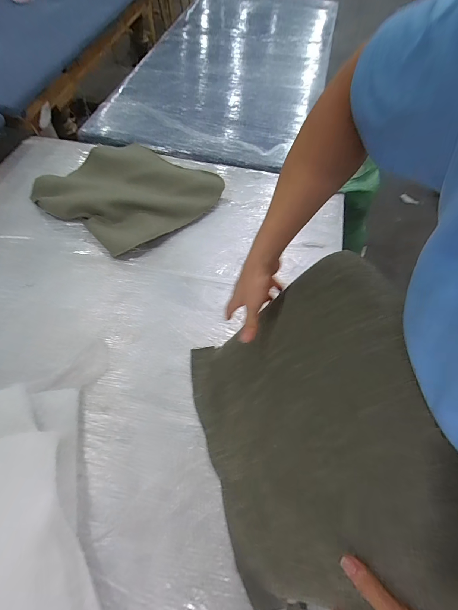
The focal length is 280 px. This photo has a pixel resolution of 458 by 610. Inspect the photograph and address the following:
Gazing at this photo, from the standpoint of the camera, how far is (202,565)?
50.5cm

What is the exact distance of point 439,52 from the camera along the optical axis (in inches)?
7.83

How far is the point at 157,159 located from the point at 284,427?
0.914 metres

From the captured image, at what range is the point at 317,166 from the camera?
34.6 centimetres

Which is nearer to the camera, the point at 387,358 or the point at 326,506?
the point at 387,358

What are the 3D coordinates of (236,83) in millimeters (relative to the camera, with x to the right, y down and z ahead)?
(31, -1003, 1263)

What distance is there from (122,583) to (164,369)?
36.9 centimetres

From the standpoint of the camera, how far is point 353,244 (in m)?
1.248

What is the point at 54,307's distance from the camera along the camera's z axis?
72.3 cm

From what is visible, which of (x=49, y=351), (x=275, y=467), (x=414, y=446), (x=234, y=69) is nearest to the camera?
(x=414, y=446)

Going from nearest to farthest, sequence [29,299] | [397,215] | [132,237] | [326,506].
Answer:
[326,506] → [29,299] → [132,237] → [397,215]

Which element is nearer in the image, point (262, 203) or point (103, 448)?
point (103, 448)

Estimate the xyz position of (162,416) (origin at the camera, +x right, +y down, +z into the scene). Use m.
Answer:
(-0.144, 0.239, 0.611)

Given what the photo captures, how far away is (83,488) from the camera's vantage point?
1.781 ft

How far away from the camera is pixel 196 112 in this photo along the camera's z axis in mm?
1127

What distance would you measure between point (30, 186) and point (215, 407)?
3.026ft

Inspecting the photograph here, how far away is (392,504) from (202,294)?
21.87 inches

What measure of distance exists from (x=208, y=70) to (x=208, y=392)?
1.440m

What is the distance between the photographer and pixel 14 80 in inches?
58.73

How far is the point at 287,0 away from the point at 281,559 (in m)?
2.561

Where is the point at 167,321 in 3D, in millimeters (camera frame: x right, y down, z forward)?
(-157, 40, 712)

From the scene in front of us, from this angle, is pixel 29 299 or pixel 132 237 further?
pixel 132 237

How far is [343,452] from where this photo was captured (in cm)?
37.9
